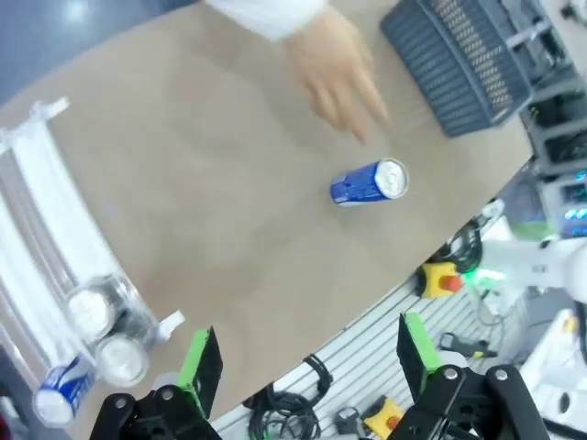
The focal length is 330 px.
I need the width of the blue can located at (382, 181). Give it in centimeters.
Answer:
Roughly 4.8 cm.
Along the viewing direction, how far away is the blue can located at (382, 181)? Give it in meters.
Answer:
Maybe 0.405 m.
